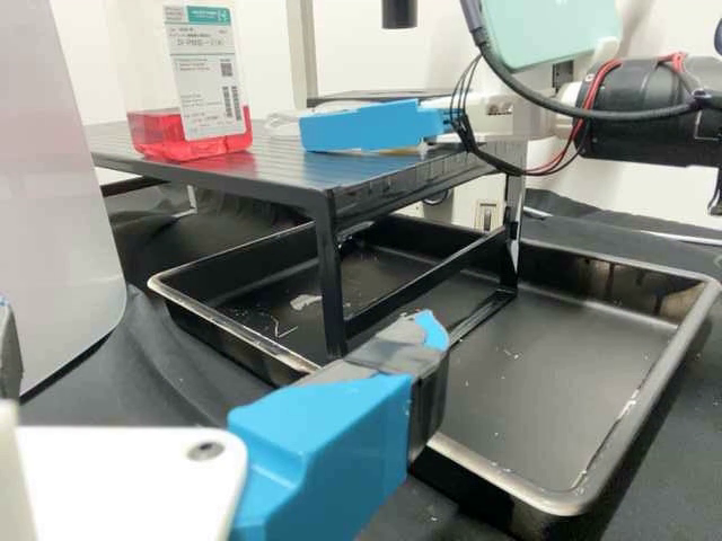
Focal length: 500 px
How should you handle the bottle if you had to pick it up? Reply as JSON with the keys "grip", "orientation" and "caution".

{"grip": "hold the sides of the body firmly but gently", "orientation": "keep it upright", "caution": "move slowly, as there is liquid inside"}

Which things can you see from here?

I can see a labelled bottle, a slatted rack, a tray, dark cloth, blue gripper parts, cables and a dark cylindrical device.

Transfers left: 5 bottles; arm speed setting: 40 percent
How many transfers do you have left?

I have 5 bottles left to transfer.

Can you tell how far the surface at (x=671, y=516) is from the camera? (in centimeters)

24.9

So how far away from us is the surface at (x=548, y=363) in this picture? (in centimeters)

36.9

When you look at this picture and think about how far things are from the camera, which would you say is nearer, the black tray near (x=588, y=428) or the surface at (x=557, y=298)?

black tray near (x=588, y=428)

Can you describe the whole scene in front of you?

A small black rack with a slatted top stands over a black tray lying on dark cloth, and a clear bottle of red liquid sits on the rack. A blue gripper finger wrapped in dark tape reaches in from the bottom, and another blue part rests near the top of the rack. Cables, a dark cylindrical device and a pale green object are at the upper right, against white walls.

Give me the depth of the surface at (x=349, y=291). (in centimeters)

50.1

